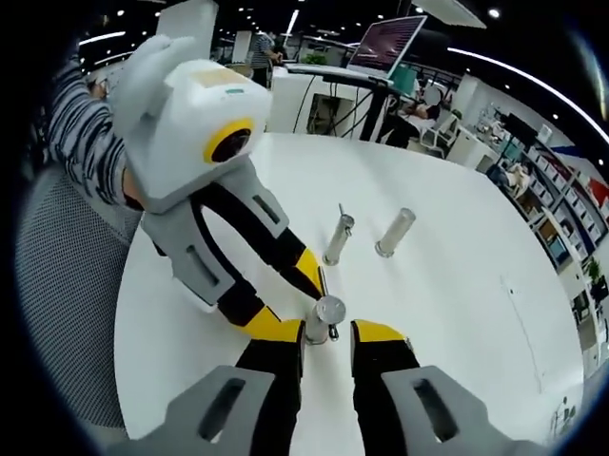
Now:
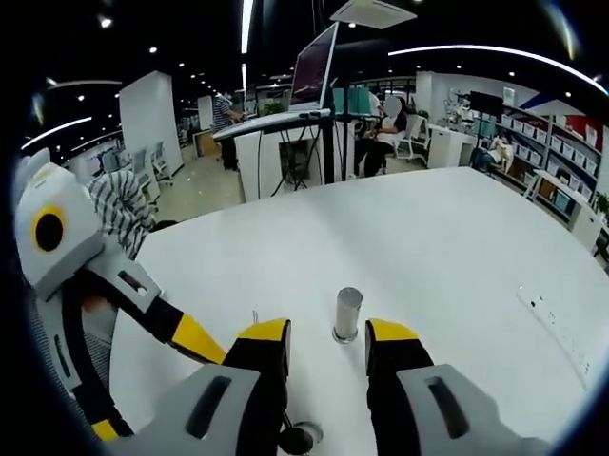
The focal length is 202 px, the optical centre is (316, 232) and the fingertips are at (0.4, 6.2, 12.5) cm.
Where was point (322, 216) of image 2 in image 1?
[366, 165]
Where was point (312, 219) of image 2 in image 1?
[359, 164]
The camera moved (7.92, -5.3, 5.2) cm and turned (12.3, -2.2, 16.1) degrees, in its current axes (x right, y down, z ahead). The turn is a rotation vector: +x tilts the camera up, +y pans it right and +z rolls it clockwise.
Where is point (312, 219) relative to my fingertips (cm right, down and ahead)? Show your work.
Same point in image 1: (359, 164)
Lens distortion: small
Without the rotation = (359, 164) rotated by (-12.3, 2.2, -16.1) degrees = (351, 199)
Shift in x = 351 - 312 = 39 px
Pixels from centre = 351 - 316 = 35 px
Depth = (focal length × move right - pixels from centre × move ahead) / shift = (202 × 7.92 - 35 × 5.2) / 39 = (1599.84 - 182) / 39 = 1417.84 / 39 = 36.4 cm
Right of the camera = (x - centre x) × depth / focal length = (312 - 316) × 36.4 / 202 = -0.7 cm
Down from the camera = (y - centre y) × depth / focal length = (219 - 232) × 36.4 / 202 = -2.3 cm
Offset = (right, down, depth) - fingertips = (-0.7, -2.3, 36.4) - (0.4, 6.2, 12.5) = (-1.1, -8.5, 23.9) cm
Is that point where the fingertips would close? no
